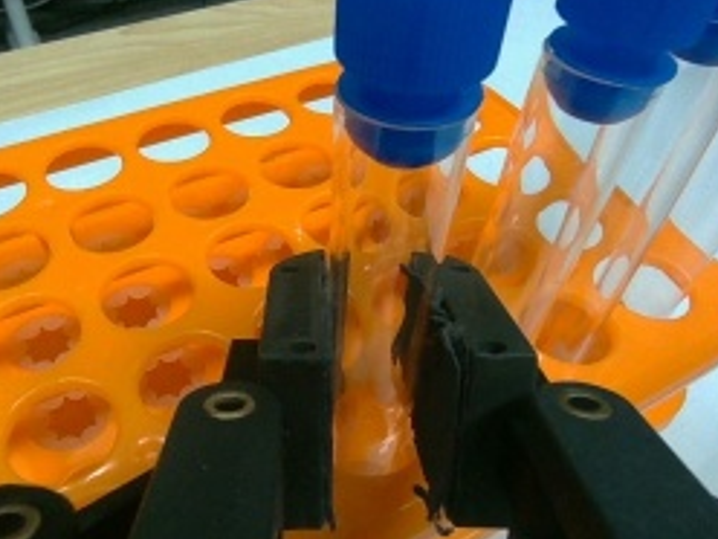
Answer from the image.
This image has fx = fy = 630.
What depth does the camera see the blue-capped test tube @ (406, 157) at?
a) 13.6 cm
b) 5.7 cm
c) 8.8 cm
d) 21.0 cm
b
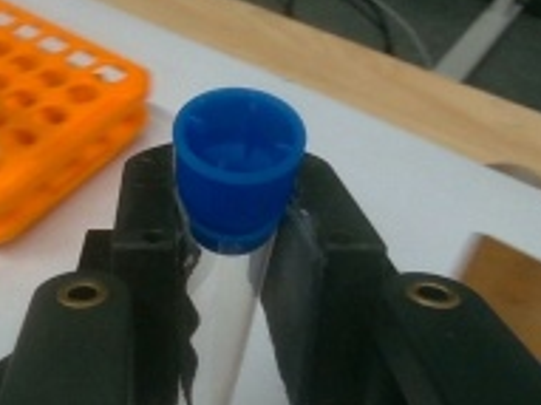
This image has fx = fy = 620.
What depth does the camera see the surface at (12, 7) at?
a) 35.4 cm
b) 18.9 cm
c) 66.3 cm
a
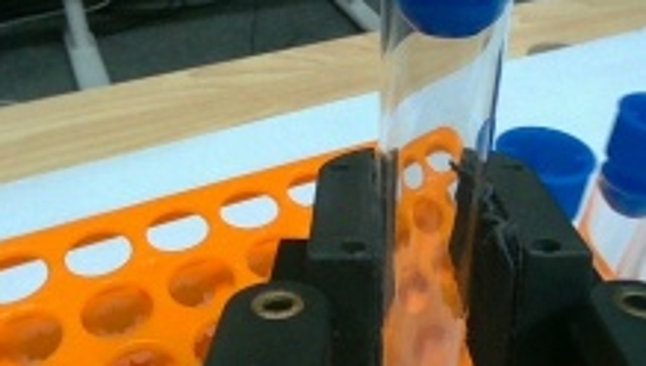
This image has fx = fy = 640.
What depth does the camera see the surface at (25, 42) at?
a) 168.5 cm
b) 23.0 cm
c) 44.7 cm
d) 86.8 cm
a
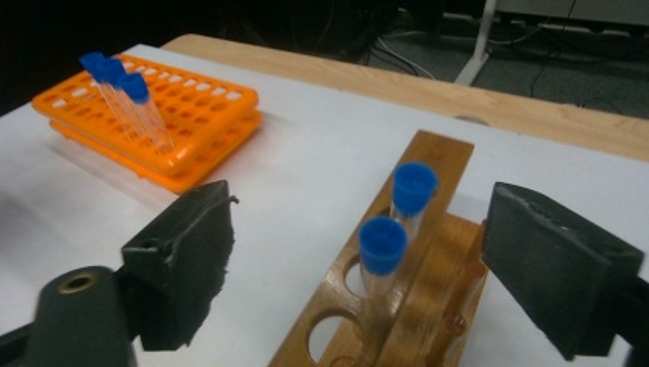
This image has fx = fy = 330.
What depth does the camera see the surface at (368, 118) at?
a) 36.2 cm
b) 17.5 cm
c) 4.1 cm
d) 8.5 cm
a
